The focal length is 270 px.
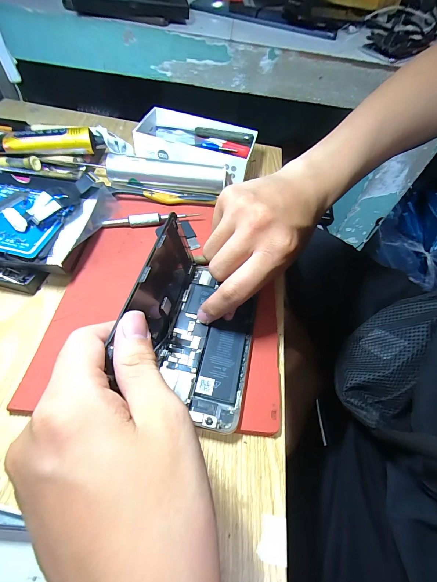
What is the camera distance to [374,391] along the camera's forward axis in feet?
0.953

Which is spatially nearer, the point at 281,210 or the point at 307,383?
the point at 281,210

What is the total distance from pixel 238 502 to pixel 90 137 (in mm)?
402

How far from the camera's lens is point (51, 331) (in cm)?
22.8

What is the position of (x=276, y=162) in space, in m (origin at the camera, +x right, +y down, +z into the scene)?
(0.090, -0.199, 0.426)

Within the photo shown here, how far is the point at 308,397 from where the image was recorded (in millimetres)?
448

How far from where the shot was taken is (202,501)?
0.346 feet

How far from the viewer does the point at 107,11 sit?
429 mm

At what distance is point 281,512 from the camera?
184mm

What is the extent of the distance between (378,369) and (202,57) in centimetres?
55.7

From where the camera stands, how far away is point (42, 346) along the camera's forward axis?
220 millimetres

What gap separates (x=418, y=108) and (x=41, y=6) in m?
0.571

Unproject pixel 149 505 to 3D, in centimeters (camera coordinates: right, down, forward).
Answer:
(-2.4, 7.4, 9.5)

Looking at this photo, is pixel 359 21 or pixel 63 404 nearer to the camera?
pixel 63 404

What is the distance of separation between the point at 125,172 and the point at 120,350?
0.266 m

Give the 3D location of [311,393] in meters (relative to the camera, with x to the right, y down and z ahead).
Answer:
(0.153, 0.169, 0.453)

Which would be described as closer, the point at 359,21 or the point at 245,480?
the point at 245,480

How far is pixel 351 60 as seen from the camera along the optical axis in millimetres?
458

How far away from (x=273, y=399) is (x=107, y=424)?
0.144 metres

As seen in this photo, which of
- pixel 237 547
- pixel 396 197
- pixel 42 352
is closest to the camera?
pixel 237 547

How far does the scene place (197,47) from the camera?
46.5cm

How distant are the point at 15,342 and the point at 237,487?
0.207 meters

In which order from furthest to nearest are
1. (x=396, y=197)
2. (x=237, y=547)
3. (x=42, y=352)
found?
1. (x=396, y=197)
2. (x=42, y=352)
3. (x=237, y=547)
